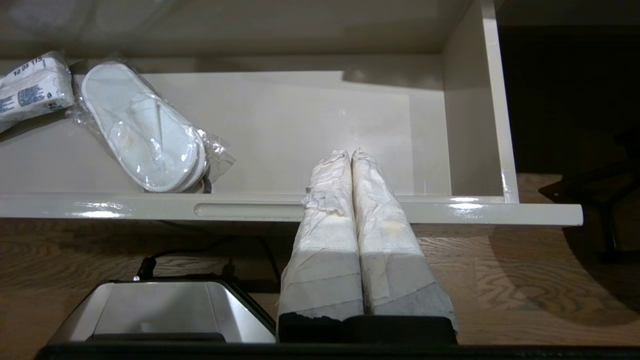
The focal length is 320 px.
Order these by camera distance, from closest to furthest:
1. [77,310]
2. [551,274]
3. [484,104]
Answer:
[484,104] → [77,310] → [551,274]

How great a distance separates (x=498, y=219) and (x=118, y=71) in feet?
1.918

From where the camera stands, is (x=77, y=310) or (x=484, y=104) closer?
(x=484, y=104)

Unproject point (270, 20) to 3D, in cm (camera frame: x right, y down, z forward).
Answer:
(-7.9, -23.3, 46.1)

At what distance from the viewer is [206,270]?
86.1 cm

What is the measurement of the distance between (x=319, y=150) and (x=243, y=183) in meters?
0.130

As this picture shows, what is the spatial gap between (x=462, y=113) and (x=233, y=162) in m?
0.349

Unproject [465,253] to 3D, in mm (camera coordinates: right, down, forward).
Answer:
(378, 192, 867)

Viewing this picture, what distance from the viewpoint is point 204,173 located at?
1.565 feet

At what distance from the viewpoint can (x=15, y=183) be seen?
51.0 centimetres

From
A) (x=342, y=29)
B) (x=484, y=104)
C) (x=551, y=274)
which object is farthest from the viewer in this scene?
(x=551, y=274)

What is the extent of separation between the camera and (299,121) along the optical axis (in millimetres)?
523

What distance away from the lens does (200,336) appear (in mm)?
573

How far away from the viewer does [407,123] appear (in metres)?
0.516

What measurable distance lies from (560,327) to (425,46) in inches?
31.76

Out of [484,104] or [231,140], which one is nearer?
[484,104]

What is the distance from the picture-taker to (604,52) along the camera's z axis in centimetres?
100.9

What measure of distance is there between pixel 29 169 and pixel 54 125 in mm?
82

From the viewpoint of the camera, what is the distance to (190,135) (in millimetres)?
472

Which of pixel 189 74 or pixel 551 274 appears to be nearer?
pixel 189 74

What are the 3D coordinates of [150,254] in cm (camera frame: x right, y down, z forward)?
(-47.9, 19.8, 87.2)

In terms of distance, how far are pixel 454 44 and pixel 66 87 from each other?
60.9cm

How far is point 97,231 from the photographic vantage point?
898 millimetres
